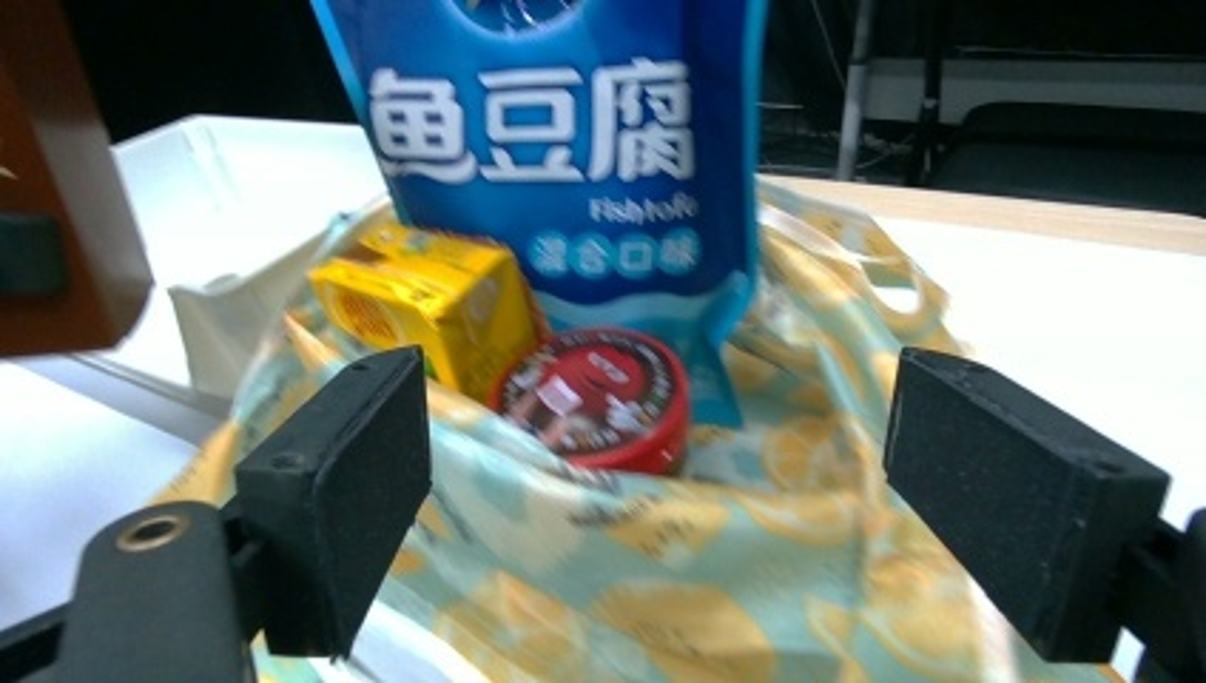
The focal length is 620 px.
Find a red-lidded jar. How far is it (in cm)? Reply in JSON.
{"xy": [593, 391], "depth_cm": 19.7}
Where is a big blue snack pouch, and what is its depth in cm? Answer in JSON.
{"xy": [558, 115], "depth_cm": 20.4}
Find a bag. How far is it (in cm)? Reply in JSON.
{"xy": [755, 570], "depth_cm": 15.6}
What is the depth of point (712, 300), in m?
0.23
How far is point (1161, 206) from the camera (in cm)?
76.9
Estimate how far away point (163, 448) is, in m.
0.31
